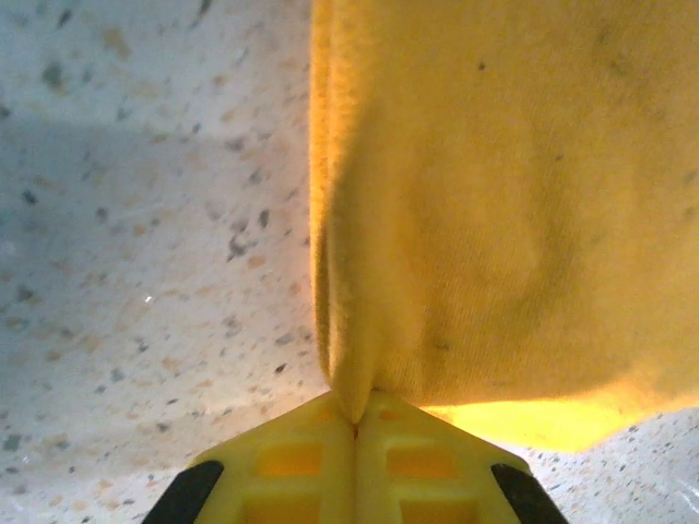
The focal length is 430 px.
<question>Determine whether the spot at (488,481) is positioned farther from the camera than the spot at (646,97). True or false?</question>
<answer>false</answer>
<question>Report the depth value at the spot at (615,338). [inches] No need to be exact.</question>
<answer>approximately 4 inches</answer>
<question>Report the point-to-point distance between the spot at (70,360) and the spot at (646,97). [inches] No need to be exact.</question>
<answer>approximately 4 inches</answer>
